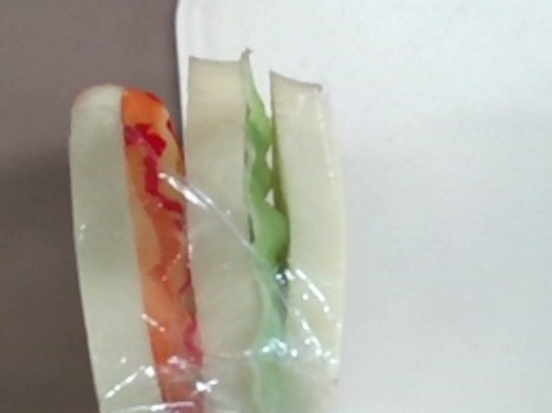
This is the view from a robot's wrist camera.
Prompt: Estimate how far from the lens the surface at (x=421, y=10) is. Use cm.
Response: 29.3 cm

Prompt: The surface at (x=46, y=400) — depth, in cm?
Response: 34.3 cm

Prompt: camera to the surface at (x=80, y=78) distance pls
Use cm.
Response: 30.8 cm

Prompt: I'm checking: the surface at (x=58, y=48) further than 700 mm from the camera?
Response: No

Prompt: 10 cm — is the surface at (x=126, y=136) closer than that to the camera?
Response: No

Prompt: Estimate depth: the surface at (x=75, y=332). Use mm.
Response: 335 mm

